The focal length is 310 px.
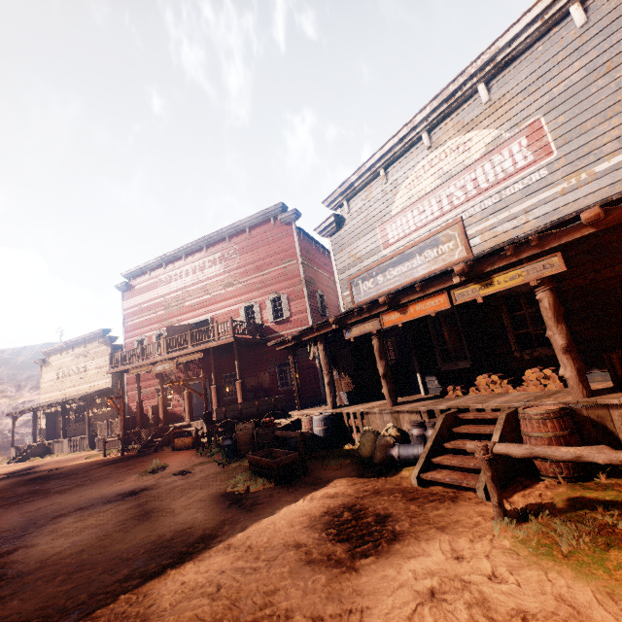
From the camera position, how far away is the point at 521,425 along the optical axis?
4957 millimetres

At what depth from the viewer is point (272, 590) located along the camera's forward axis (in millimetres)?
3264

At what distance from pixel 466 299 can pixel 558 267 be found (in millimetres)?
1575

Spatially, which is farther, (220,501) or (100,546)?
(220,501)

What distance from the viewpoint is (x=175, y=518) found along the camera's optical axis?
19.1ft

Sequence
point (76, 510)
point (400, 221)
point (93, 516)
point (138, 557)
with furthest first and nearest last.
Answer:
point (400, 221), point (76, 510), point (93, 516), point (138, 557)

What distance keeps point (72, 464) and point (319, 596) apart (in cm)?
1881

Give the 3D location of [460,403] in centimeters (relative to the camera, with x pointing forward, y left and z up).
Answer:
(658, -316, -196)

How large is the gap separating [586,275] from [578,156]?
242 centimetres

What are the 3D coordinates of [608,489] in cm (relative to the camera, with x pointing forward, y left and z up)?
(406, -389, -233)

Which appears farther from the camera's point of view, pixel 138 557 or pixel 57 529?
pixel 57 529

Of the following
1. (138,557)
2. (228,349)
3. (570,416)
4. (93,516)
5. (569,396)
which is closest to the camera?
(138,557)

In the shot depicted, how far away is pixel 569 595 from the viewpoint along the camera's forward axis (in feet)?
8.37

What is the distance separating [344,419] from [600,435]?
6.01 meters

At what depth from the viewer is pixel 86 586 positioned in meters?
4.00

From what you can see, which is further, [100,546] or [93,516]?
[93,516]

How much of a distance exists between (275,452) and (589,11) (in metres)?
11.6

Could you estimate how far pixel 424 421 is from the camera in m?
6.82

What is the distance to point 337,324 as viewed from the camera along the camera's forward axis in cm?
931

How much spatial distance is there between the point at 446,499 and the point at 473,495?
1.34 ft

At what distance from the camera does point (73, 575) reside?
432cm

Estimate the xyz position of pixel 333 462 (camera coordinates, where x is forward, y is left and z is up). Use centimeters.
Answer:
(743, -55, -361)

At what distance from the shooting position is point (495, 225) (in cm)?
762
